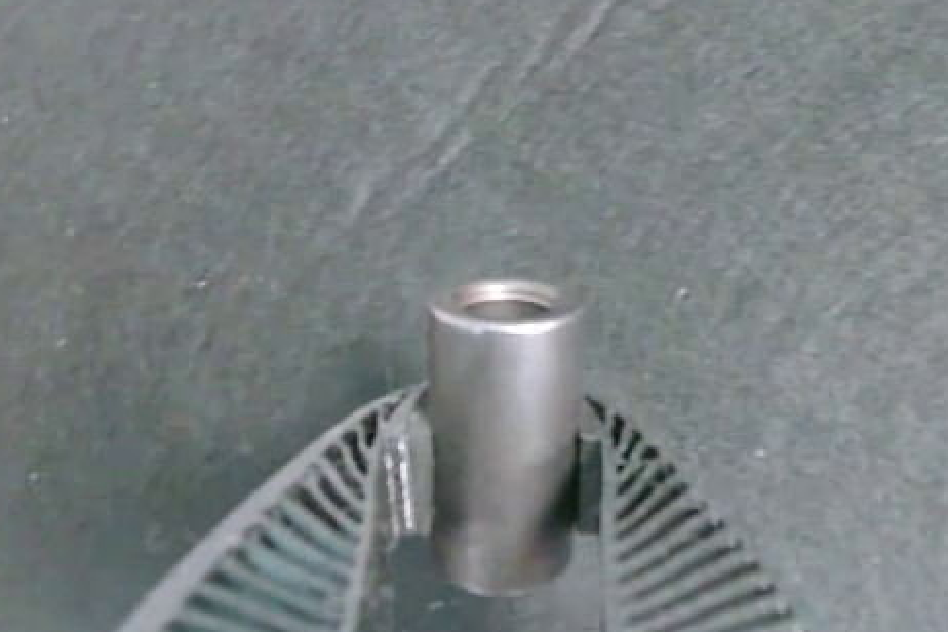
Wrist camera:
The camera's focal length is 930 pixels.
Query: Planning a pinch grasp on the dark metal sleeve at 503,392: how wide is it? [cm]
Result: approx. 1.8 cm
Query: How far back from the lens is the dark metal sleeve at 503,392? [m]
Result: approx. 0.116 m
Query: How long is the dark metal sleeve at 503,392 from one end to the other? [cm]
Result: approx. 4.2 cm
